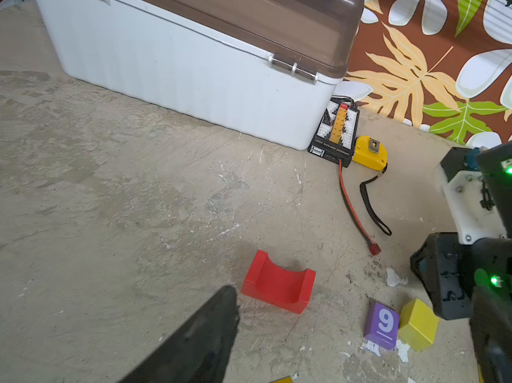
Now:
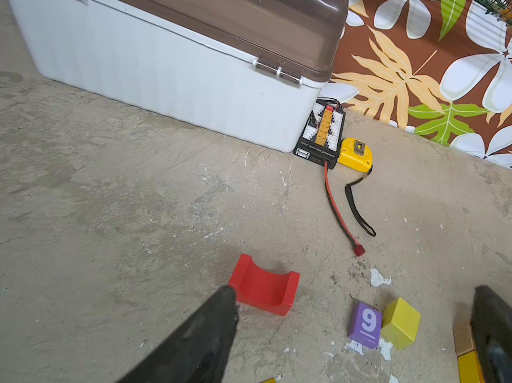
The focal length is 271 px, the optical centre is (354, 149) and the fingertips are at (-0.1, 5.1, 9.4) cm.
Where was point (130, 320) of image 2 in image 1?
[149, 314]
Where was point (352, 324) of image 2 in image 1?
[368, 324]
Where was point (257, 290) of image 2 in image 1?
[273, 287]
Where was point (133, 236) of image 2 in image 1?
[152, 231]
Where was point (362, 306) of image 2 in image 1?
[378, 306]
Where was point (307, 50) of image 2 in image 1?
[322, 46]
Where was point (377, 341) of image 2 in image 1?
[394, 342]
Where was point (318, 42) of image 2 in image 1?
[333, 38]
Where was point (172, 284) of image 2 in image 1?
[189, 279]
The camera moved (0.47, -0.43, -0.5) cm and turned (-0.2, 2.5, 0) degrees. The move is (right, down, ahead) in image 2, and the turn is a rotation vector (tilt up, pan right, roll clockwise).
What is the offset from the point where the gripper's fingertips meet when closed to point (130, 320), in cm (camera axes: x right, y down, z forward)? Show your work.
Same point in image 1: (149, 314)
Lens distortion: small
Corrected for the turn = (149, 314) rotated by (0.2, -2.5, 0) degrees = (130, 318)
Shift in y = 318 − 320 = -2 px, too small to triangulate
Depth ≈ 21.8 cm
Right of the camera ≈ -18.1 cm
Down from the camera ≈ 13.0 cm
From the fingertips = (right, down, depth) − fingertips = (-18.1, 13.0, 21.8) − (-0.1, 5.1, 9.4) = (-18.0, 7.9, 12.4) cm
If I closed now, would that point be between the fingertips? no
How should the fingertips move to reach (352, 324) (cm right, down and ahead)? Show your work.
Same point in image 1: (368, 324)
Lens distortion: small
Corrected for the turn = (368, 324) rotated by (0.2, -2.5, 0) degrees = (356, 322)
Shift in x = 356 − 352 = 4 px, too small to triangulate
Depth ≈ 28.1 cm
Right of the camera ≈ -0.2 cm
Down from the camera ≈ 17.1 cm
From the fingertips = (right, down, depth) − fingertips = (-0.2, 17.1, 28.1) − (-0.1, 5.1, 9.4) = (-0.1, 12.0, 18.7) cm
If I closed now, would that point be between the fingertips? no
